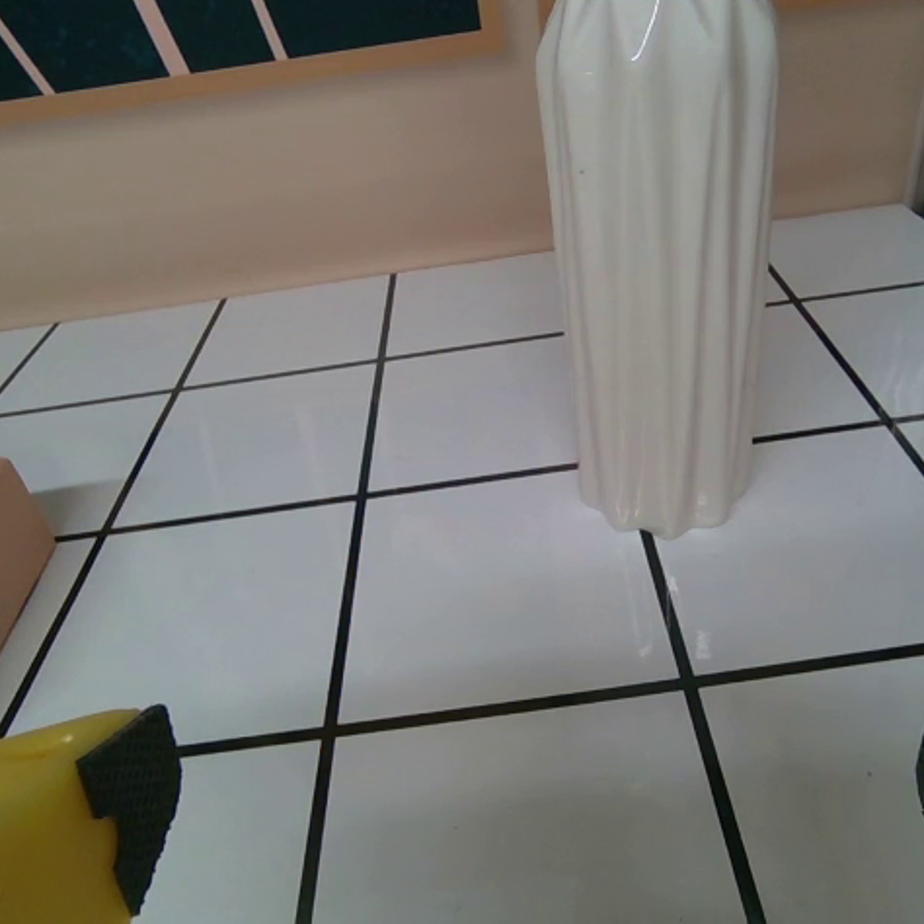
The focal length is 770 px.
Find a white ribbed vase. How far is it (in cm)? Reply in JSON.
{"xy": [657, 77], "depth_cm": 16.6}
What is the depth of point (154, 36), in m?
0.397
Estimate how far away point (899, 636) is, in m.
0.214
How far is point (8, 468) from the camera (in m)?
0.267
